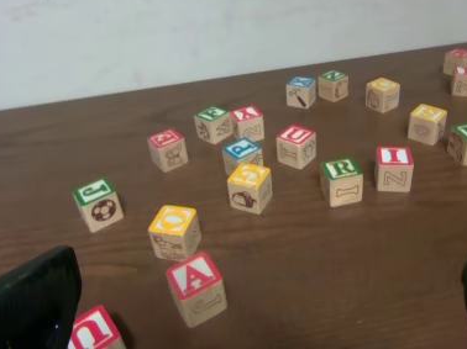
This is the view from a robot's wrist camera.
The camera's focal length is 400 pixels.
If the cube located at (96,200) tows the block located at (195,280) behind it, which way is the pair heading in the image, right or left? left
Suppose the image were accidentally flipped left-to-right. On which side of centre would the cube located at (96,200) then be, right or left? right
